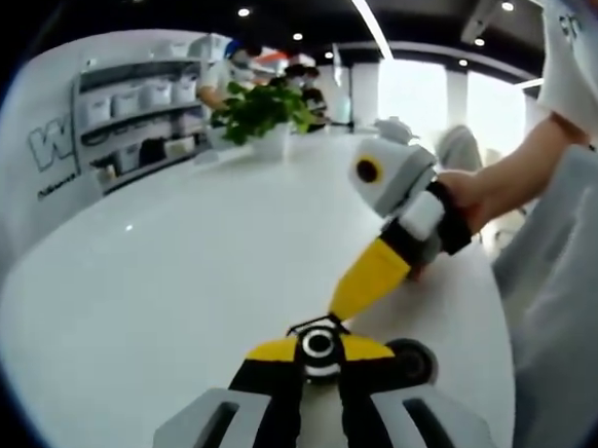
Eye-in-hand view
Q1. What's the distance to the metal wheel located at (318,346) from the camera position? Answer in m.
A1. 0.116 m

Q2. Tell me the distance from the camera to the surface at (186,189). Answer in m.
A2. 0.520 m

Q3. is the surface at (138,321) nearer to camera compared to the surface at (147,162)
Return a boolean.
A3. true

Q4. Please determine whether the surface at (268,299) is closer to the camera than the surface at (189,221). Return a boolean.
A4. true

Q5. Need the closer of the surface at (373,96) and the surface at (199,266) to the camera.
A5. the surface at (199,266)

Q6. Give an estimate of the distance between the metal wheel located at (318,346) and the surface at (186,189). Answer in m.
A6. 0.536 m

